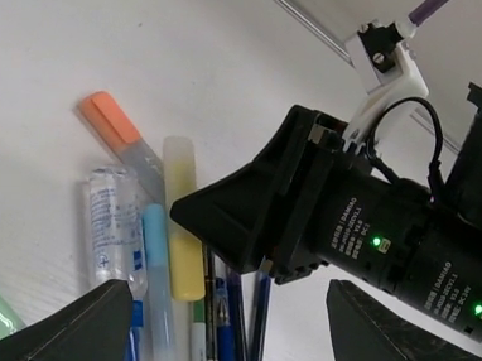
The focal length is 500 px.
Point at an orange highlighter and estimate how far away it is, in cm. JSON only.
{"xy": [99, 109], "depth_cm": 34.4}
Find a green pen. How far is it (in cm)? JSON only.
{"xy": [197, 330], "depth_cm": 34.1}
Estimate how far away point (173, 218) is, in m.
0.320
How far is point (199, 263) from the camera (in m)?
0.342
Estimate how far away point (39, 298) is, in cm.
29.1
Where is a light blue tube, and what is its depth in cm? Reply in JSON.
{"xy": [155, 222], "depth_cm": 33.9}
